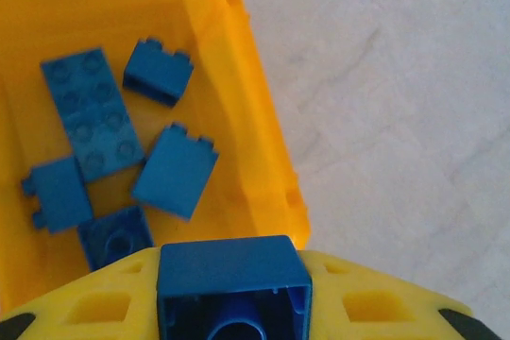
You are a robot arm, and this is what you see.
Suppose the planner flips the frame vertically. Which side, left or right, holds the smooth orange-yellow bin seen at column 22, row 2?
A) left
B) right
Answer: A)
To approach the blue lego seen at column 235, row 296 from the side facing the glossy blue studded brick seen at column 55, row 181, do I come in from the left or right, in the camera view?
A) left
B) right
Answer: A)
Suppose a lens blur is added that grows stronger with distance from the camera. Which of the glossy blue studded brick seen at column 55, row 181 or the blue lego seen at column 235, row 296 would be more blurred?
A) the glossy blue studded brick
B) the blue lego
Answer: A)
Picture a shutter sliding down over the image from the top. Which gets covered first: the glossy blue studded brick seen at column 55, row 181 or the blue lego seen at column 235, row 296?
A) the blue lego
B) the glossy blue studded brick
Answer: B)
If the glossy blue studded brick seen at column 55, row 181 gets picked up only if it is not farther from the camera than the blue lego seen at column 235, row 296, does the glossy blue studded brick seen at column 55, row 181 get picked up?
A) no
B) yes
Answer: A)
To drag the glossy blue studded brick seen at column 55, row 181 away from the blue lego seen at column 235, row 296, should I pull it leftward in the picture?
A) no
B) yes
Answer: B)
